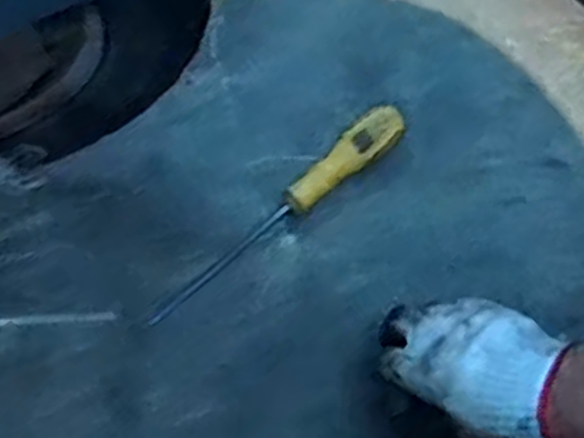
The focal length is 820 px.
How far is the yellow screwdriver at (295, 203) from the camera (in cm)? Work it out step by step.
Edges: (148, 319), (401, 112)
Actual size across the view ≈ 25.3 cm
Size in the image = √((401 - 148)² + (319 - 112)²) = 327 px
Distance = focal length · actual size / size in the image = 820 · 25.3 / 327 = 63.4 cm
